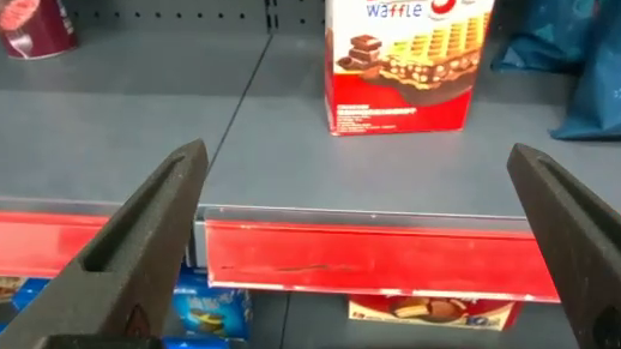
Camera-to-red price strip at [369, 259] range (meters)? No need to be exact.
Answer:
0.24 m.
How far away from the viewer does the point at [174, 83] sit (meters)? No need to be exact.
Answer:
0.36 m.
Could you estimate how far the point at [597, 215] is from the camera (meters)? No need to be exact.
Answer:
0.09 m.
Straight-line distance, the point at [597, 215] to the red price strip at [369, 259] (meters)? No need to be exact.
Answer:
0.16 m.
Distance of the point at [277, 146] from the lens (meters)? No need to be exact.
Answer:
0.28 m.
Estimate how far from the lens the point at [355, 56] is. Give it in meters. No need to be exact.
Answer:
0.25 m.
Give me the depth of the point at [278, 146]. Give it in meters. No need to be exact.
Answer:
0.28 m.
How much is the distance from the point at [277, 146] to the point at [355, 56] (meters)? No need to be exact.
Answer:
0.08 m.
